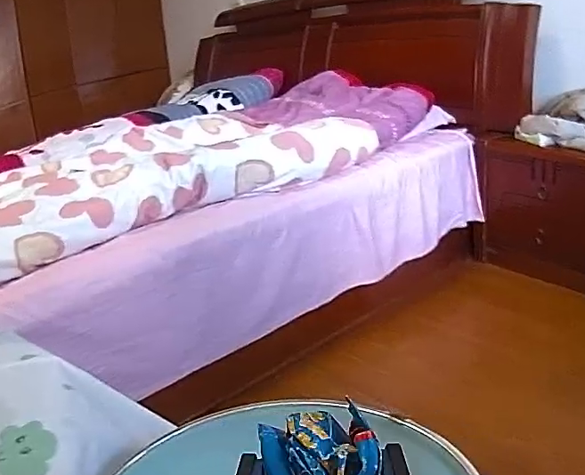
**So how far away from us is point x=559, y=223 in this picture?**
About 1.65 meters.

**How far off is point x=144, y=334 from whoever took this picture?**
I'd estimate 1.14 meters.

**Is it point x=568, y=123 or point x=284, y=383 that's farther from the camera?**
Point x=568, y=123 is the more distant one.

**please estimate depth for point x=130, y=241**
1.16 meters or so.

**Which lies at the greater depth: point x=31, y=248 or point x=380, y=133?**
point x=380, y=133

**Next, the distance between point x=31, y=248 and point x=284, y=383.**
Close to 0.72 meters.

